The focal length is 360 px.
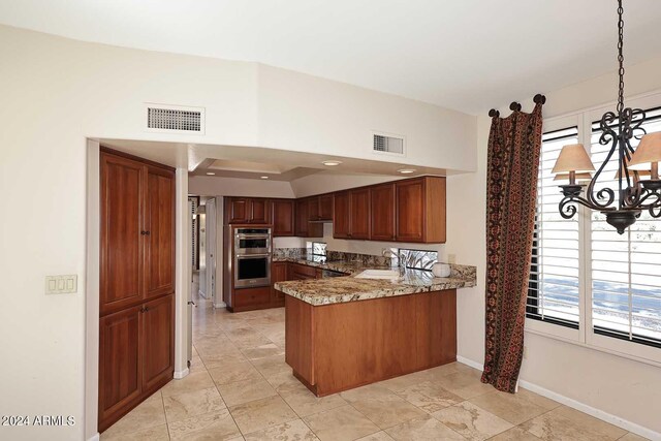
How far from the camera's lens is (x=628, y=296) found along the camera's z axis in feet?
8.93

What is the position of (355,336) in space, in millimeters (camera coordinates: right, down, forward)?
(245, 1119, 3477)

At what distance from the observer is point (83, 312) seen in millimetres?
2389

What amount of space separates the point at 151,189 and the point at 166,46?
1.29 m

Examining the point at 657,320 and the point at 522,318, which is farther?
the point at 522,318

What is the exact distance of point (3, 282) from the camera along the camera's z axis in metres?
2.21

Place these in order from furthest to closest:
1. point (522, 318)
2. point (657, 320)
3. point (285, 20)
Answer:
point (522, 318)
point (657, 320)
point (285, 20)

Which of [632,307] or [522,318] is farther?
[522,318]

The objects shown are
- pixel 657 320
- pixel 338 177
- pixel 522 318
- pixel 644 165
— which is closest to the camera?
pixel 644 165

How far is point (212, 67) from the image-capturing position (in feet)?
8.54

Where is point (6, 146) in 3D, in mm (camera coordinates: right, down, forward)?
(-1998, -459, 2217)

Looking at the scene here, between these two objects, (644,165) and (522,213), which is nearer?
(644,165)

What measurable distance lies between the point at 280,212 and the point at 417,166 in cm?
412

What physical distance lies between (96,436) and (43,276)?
1199 millimetres

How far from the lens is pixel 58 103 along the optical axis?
2324mm

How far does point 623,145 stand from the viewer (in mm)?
1636

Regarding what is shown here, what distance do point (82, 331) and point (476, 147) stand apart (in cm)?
396

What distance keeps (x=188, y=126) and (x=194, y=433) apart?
226cm

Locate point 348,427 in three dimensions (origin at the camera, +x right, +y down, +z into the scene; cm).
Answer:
(14, 160, 279)

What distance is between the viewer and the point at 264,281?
6.83 m

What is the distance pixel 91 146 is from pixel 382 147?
90.2 inches

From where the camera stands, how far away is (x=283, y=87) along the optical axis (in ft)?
9.11

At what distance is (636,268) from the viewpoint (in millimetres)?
2650
